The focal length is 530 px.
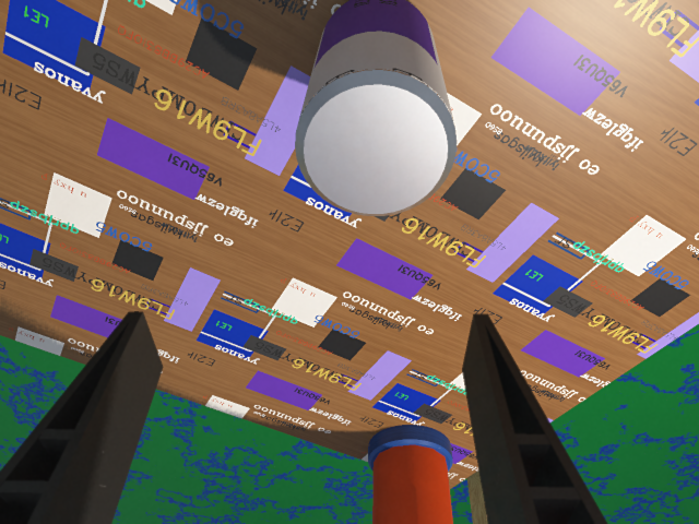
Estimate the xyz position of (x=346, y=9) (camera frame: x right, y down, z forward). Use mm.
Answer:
(-1, -131, 272)

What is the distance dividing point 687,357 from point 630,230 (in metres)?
1.78

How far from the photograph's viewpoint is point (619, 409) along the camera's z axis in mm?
2038

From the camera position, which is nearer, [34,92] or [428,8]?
[428,8]

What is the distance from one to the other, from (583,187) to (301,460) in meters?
2.27

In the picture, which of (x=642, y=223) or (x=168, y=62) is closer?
(x=168, y=62)

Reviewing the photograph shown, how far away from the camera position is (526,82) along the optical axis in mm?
313

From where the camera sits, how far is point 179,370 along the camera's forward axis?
506 mm

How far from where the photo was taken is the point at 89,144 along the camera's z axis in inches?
13.91

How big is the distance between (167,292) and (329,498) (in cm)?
244.9

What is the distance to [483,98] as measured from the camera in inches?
12.64

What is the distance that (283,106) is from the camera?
1.083 ft

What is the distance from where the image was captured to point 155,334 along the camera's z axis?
47.4 centimetres

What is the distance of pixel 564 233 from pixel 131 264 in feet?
1.09

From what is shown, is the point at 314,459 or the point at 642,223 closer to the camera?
the point at 642,223

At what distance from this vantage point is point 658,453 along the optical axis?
222.1cm

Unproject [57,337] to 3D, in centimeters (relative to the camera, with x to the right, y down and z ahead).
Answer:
(-26.8, 7.0, 48.3)
